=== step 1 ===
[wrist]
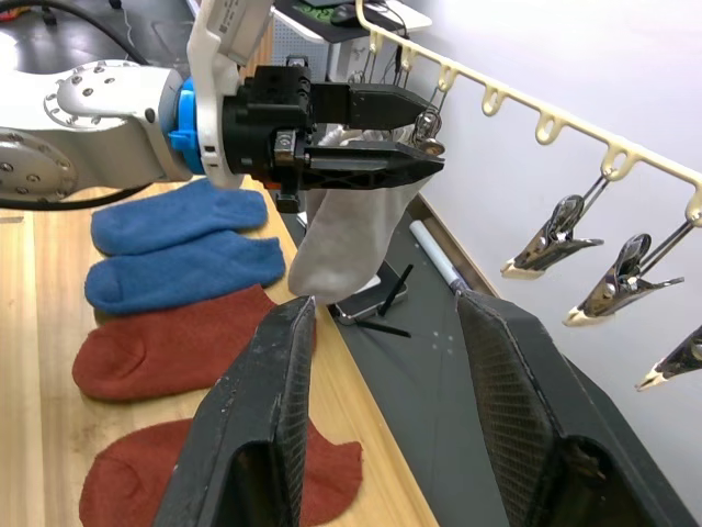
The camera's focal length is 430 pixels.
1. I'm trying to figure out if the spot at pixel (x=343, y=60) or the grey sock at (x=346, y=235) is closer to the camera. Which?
The nearer to the camera, of the spot at pixel (x=343, y=60) and the grey sock at (x=346, y=235), is the grey sock at (x=346, y=235).
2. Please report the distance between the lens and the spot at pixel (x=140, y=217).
From the viewpoint of this photo, the spot at pixel (x=140, y=217) is 17.2 in away.
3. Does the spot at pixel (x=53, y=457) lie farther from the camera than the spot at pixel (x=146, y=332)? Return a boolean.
False
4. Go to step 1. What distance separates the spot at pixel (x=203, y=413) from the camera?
Measured from the camera, the spot at pixel (x=203, y=413) is 2.5 in away.
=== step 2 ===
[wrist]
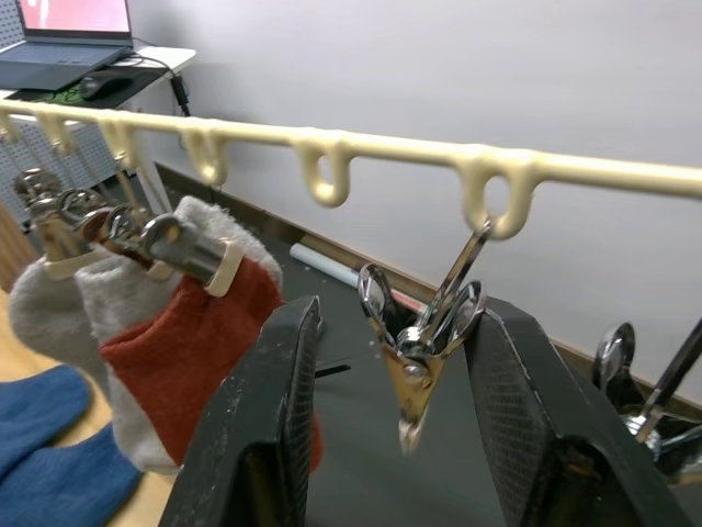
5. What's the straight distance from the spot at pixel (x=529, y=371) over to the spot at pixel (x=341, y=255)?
The Euclidean distance from the spot at pixel (x=529, y=371) to the spot at pixel (x=341, y=255) measures 46.9 in.
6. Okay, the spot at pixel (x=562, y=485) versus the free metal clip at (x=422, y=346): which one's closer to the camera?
Of the spot at pixel (x=562, y=485) and the free metal clip at (x=422, y=346), nearest the camera position is the spot at pixel (x=562, y=485).
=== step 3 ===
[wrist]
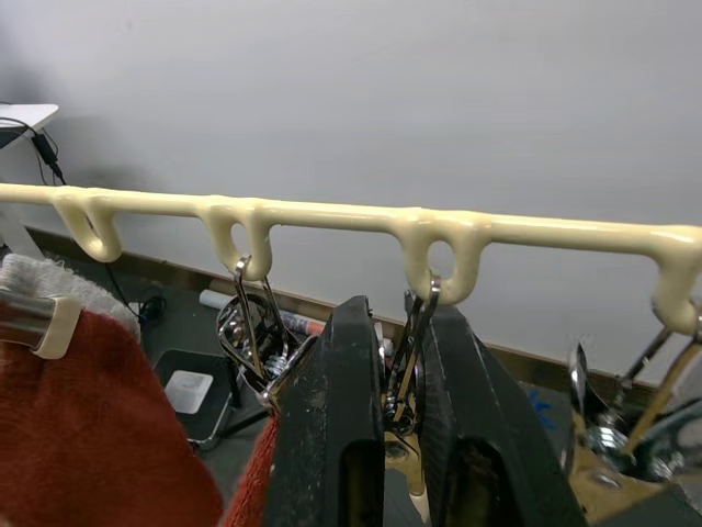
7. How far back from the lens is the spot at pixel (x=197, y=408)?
The picture puts the spot at pixel (x=197, y=408) at a depth of 36.1 in.
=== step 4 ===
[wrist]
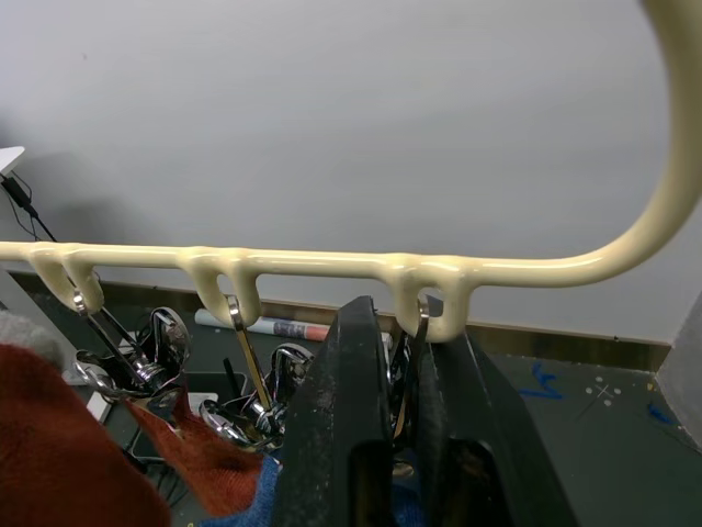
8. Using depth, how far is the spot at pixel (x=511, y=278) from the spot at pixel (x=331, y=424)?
The vector from the spot at pixel (x=511, y=278) to the spot at pixel (x=331, y=424) has a length of 1.4 in.
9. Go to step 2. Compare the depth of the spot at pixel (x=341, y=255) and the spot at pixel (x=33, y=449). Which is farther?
In terms of distance to the camera, between the spot at pixel (x=341, y=255) and the spot at pixel (x=33, y=449) the larger belongs to the spot at pixel (x=341, y=255).
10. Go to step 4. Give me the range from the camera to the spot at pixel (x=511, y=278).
The camera depth at the spot at pixel (x=511, y=278) is 2.8 in.
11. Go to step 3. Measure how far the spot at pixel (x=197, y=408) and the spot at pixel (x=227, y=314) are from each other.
Straight-line distance, the spot at pixel (x=197, y=408) to the spot at pixel (x=227, y=314): 36.0 in.
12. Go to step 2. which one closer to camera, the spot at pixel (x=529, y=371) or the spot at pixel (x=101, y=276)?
Of the spot at pixel (x=101, y=276) and the spot at pixel (x=529, y=371), the one nearer the lens is the spot at pixel (x=529, y=371).
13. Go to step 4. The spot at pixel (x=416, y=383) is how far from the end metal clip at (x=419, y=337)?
The distance from the end metal clip at (x=419, y=337) to the spot at pixel (x=416, y=383) is 0.3 in.
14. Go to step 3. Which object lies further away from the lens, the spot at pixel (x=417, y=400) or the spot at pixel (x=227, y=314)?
Of the spot at pixel (x=417, y=400) and the spot at pixel (x=227, y=314), the one farther from the camera is the spot at pixel (x=227, y=314).
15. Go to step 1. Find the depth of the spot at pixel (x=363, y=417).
The range from the camera to the spot at pixel (x=363, y=417) is 14.0 in.
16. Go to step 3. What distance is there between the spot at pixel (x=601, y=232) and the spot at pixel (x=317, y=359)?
In the real scene, the spot at pixel (x=601, y=232) and the spot at pixel (x=317, y=359) are separated by 2.0 in, point to point.
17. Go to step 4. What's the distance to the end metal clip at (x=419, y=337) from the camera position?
The end metal clip at (x=419, y=337) lies at roughly 3.0 in from the camera.
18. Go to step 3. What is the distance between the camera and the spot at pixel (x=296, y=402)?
The spot at pixel (x=296, y=402) appears at a camera distance of 2.6 in.
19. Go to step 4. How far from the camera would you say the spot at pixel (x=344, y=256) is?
Seen from the camera, the spot at pixel (x=344, y=256) lies at a depth of 3.1 in.
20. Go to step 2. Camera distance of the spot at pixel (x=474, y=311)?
The spot at pixel (x=474, y=311) appears at a camera distance of 3.5 in.
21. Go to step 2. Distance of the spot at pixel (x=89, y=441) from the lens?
The range from the camera to the spot at pixel (x=89, y=441) is 12.0 in.
